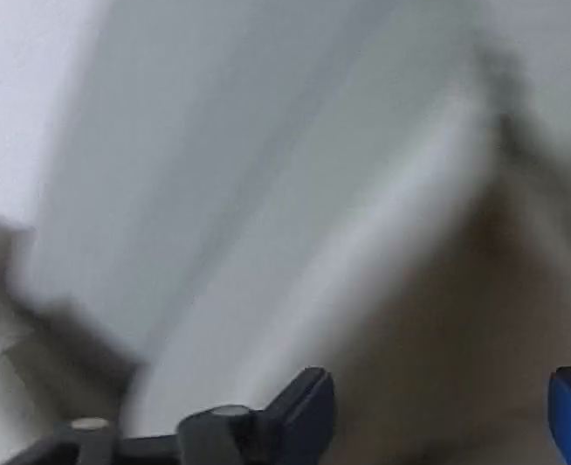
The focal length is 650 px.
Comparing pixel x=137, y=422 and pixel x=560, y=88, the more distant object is pixel x=137, y=422.
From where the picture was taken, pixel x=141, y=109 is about 71.0 cm away.
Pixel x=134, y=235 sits 82.9 cm from the camera.
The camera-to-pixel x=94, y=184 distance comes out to 81.1 cm.
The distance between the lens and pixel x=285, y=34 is 59.2 cm.
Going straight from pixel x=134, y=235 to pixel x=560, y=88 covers 67.2 cm.
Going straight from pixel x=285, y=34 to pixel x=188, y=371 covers 36.1 cm.
